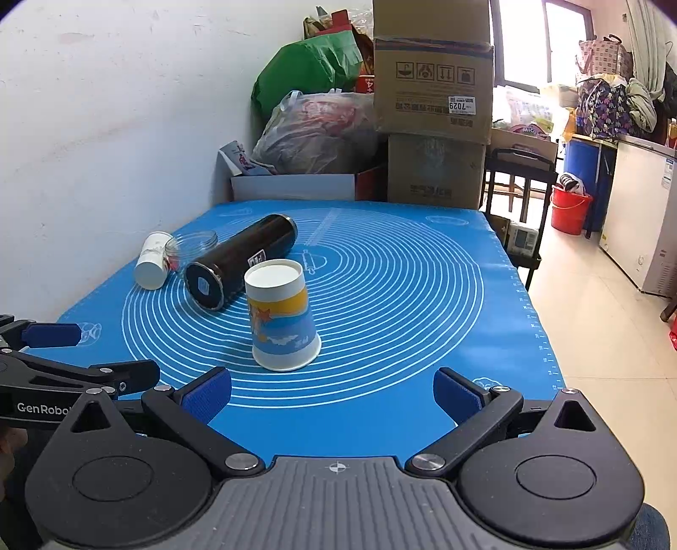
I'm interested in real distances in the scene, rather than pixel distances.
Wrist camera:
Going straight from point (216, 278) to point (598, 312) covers 155 centimetres.
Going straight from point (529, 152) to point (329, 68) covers 63 centimetres.
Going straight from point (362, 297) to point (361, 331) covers 7 centimetres.
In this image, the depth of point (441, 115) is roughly 59 centimetres.
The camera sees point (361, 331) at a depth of 34 centimetres.
